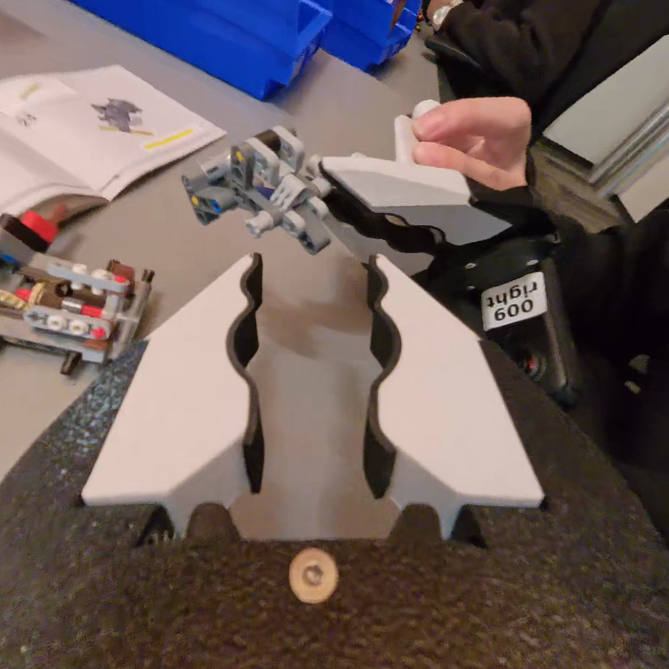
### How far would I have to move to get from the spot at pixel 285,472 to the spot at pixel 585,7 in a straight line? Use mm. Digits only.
999

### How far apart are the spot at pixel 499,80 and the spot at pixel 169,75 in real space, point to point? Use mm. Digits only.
729

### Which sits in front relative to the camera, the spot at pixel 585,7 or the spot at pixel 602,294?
spot at pixel 602,294

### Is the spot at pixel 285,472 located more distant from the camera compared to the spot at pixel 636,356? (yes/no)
no

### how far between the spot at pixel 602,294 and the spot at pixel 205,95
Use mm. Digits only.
394

